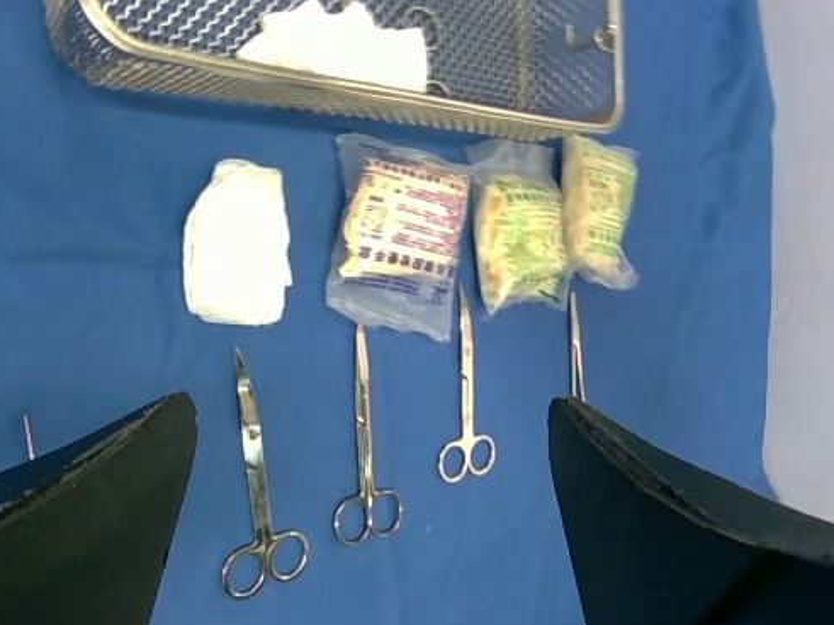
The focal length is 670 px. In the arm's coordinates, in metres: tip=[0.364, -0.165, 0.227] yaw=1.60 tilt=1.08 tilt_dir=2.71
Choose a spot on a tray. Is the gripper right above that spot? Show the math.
Tray: at (155, 0)
Spot straight below the gripper: (103, 372)
Gap right in the image ~ 0.017 m
Gap up in the image ~ 0.178 m
Image right, in the arm's axes = (cos(yaw), sin(yaw)) = (cos(1.60), sin(1.60)) = (-0.029, 1.000)
Image up, in the arm's axes = (-sin(yaw), cos(yaw)) = (-1.000, -0.029)
Move = gap right * image right + gap up * image up = 0.017 * (-0.029, 1.000) + 0.178 * (-1.000, -0.029) = (-0.178, 0.012) m
New position = tip + move = (0.364, -0.165) + (-0.178, 0.012) = (0.186, -0.153) m
Length of the move = sqrt((-0.178)**2 + 0.012**2) = 0.178 m
Lined up (within 0.02 m)? 0.178 >= 0.02, so no
